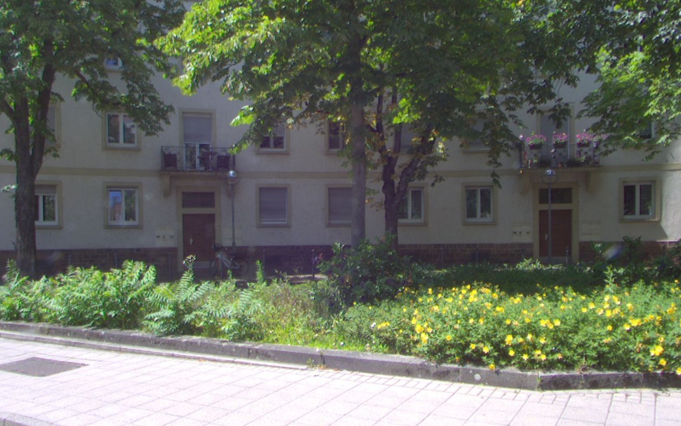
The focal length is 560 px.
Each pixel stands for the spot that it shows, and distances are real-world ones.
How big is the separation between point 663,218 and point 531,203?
5.05m

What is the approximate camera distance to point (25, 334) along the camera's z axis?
8435 mm

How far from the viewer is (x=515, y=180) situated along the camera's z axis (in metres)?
24.6

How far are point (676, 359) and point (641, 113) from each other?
15520 millimetres

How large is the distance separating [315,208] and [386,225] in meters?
4.17

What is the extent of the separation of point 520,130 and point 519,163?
140 centimetres

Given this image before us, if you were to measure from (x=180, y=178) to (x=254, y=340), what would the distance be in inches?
678

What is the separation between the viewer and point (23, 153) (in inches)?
681

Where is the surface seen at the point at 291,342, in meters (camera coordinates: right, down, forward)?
(-0.60, 1.51, 6.64)

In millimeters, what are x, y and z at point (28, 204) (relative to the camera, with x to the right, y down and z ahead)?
(-10062, -272, 17400)

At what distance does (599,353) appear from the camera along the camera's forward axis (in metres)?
4.95

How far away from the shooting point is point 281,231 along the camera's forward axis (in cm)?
2392

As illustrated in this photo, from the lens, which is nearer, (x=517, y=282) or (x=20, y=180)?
(x=517, y=282)

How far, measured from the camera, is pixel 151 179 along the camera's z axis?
22.5 m

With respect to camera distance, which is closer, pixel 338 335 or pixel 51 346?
pixel 338 335

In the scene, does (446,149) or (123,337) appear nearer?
(123,337)

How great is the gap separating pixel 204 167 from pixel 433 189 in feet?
32.4

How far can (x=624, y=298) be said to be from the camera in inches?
235

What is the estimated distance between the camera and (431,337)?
5.57 meters

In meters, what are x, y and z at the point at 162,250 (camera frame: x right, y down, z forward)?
(-7.36, 1.49, 22.49)

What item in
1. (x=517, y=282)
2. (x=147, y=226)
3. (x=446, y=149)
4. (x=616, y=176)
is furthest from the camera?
(x=616, y=176)

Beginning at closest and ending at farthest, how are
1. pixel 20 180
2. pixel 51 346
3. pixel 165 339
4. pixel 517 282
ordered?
pixel 165 339 → pixel 51 346 → pixel 517 282 → pixel 20 180

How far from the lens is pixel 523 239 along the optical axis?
960 inches
